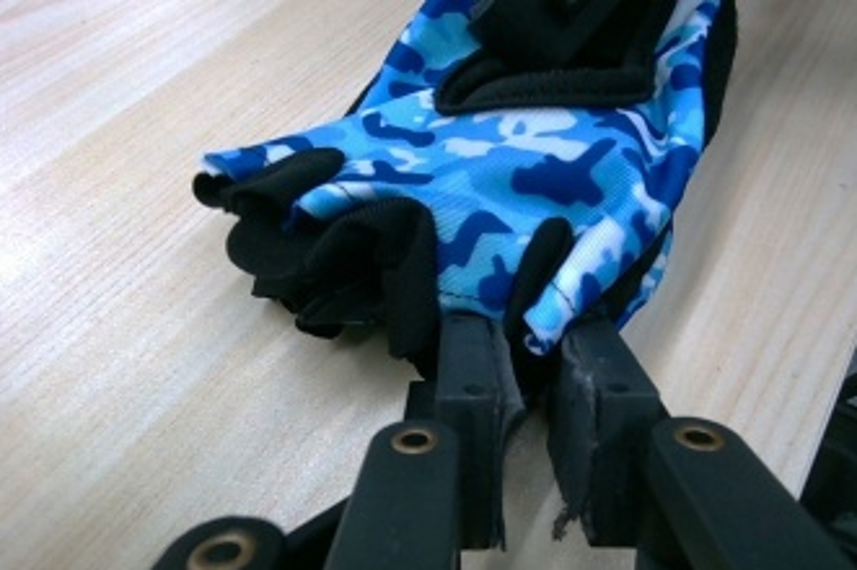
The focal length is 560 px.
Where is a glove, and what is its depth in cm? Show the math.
Position in the image: (477, 200)
Endpoints: (195, 182), (687, 182)
Apparent span = 687 - 195 = 492 px
Actual span ~ 8.0 cm
Depth = focal length * actual span / apparent span = 560 * 8.0 / 492 = 9.1 cm
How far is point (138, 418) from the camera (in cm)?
11.0
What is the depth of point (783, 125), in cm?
15.2
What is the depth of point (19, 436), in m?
0.108
